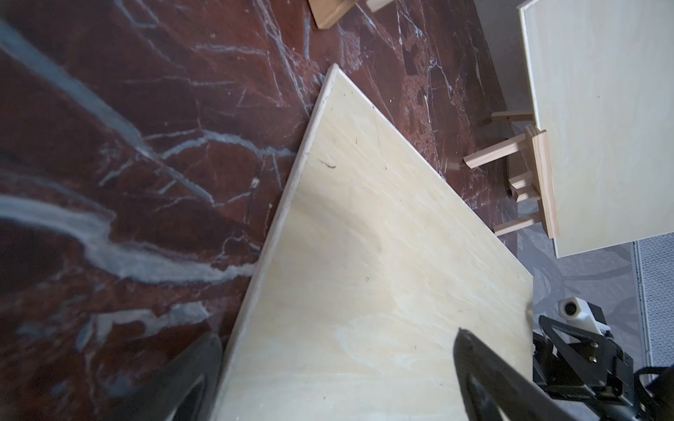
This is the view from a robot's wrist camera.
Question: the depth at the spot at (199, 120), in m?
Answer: 0.097 m

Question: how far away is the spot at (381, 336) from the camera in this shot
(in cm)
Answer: 15.9 cm

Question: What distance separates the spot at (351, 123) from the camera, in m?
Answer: 0.157 m

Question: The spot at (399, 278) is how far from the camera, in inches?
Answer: 7.0 in

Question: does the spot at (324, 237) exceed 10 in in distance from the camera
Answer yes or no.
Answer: no

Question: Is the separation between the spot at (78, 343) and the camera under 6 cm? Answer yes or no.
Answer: no

